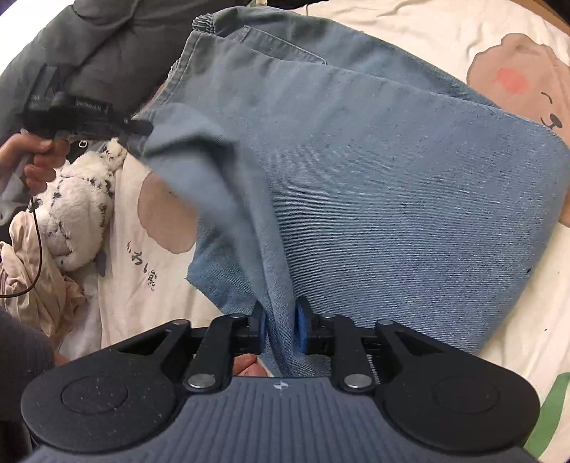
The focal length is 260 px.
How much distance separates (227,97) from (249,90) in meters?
0.033

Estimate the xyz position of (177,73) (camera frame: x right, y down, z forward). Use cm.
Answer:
(-15.5, -25.1, 31.7)

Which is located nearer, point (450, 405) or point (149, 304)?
point (450, 405)

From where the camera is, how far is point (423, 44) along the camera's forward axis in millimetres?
206

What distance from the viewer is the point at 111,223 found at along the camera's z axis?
1.374 feet

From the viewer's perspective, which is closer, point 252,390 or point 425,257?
point 252,390

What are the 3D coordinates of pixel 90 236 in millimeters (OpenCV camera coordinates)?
(-338, -5, 378)

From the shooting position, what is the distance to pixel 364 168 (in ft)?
0.644

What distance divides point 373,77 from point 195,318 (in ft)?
1.060

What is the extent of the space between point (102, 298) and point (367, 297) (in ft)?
1.398

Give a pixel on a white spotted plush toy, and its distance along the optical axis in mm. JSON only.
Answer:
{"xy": [78, 210], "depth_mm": 355}

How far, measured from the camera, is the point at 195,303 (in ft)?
0.958

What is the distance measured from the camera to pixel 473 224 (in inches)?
5.42

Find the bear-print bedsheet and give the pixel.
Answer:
(427,21)

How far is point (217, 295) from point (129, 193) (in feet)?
1.048

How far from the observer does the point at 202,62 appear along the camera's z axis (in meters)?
0.308

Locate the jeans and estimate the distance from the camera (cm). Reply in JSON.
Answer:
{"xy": [392, 196], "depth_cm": 17.9}

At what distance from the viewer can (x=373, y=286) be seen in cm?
17.1

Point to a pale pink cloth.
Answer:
(50,295)

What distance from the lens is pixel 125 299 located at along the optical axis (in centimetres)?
34.3
